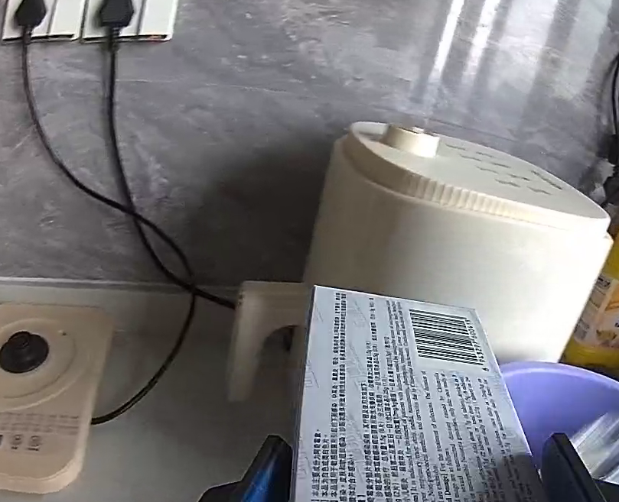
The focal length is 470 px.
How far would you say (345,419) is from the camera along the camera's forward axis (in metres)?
0.112

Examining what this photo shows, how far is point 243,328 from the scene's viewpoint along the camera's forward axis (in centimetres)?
36.1

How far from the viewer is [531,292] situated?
272 millimetres

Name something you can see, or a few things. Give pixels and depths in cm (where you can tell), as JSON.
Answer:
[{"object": "induction hob", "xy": [10, 399]}, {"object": "cream appliance", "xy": [454, 247], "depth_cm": 25.7}, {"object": "flat grey-white cardboard box", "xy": [408, 438], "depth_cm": 10.6}]

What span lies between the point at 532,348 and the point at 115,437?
1.133 ft

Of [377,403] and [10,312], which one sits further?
[10,312]

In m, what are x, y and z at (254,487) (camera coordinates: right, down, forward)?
(-0.013, 0.048, 0.088)

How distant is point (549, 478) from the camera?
0.092m

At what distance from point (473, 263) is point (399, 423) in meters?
0.169

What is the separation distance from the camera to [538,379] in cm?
25.5

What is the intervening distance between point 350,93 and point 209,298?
0.820 ft

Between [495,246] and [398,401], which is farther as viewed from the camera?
[495,246]

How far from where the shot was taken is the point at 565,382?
0.257 meters

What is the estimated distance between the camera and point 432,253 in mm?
260

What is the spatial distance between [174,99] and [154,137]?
4.0 cm

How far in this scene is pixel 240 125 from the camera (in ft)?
1.430

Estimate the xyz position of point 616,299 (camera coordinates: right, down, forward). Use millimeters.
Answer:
(379, 51, 495)

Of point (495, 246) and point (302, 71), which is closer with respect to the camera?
point (495, 246)
